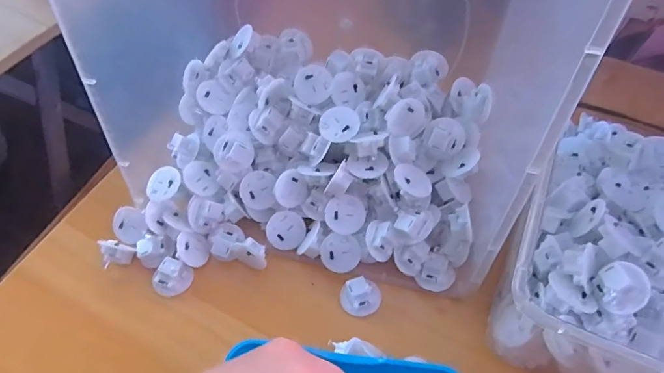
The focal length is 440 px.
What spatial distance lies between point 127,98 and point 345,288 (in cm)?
25.0

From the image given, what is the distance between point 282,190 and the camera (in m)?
0.362

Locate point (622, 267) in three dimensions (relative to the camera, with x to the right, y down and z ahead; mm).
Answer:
(182, 51, 273)

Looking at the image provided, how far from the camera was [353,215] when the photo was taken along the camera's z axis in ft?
1.185

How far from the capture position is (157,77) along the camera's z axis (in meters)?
0.400

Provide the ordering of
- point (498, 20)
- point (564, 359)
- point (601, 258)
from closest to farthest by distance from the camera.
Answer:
point (564, 359), point (601, 258), point (498, 20)

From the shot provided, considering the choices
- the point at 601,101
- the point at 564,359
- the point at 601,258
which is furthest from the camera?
the point at 601,101

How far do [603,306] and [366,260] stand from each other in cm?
16.7

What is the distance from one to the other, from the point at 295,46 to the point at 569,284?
0.290 metres

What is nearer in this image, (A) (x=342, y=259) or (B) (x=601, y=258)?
(B) (x=601, y=258)

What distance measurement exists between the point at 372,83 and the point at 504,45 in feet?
0.368

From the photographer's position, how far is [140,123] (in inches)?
15.79

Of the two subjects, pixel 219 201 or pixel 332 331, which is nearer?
pixel 332 331

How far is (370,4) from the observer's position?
1.210 feet

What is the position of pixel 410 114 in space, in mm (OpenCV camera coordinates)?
(64, -59, 358)

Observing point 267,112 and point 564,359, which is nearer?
point 564,359

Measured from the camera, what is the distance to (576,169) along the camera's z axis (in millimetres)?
388

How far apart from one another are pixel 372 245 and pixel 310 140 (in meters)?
0.101

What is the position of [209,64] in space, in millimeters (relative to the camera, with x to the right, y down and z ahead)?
(-112, -112, 398)

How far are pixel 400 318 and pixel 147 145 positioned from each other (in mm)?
280

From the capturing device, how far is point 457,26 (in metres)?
0.366

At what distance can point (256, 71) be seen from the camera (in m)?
0.399

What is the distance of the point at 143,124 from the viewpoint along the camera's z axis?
15.91 inches
